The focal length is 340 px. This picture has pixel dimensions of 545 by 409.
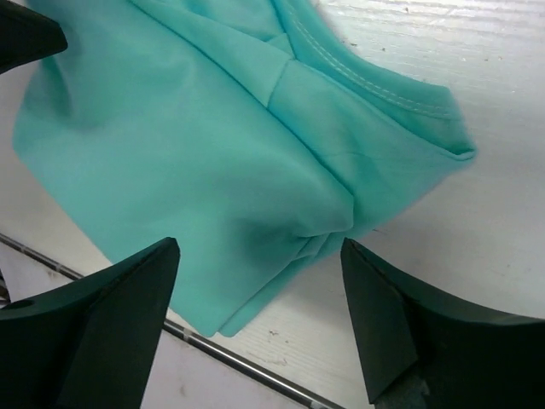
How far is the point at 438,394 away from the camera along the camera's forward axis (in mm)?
67

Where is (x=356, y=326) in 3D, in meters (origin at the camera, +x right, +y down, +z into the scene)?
(0.031, 0.045, 0.121)

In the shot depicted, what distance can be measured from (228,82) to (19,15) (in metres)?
0.099

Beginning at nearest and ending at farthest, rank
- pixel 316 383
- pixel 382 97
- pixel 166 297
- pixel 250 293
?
pixel 166 297 < pixel 382 97 < pixel 250 293 < pixel 316 383

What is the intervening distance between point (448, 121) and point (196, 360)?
0.914 feet

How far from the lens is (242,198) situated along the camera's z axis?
0.188 metres

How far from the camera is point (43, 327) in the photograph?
0.201ft

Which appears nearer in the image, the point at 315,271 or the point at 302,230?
the point at 302,230

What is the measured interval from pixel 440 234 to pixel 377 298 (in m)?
0.096

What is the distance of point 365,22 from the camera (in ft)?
0.497

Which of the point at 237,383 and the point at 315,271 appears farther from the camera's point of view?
the point at 237,383

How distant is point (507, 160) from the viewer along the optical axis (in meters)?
0.149

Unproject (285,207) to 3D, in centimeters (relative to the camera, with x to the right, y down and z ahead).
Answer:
(0.7, 0.2, 17.9)

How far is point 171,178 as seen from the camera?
0.202 m

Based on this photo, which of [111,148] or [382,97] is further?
[111,148]

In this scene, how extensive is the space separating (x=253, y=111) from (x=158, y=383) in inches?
12.54

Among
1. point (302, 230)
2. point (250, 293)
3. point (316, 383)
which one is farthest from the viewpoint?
point (316, 383)

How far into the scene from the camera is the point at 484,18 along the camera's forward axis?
5.28 inches

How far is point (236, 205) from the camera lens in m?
0.192

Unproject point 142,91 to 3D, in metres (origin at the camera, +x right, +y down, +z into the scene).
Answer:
(-0.074, -0.065, 0.191)

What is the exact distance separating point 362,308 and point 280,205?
8.0 centimetres

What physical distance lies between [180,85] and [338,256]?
13.4 cm

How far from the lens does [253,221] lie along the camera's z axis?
192 millimetres
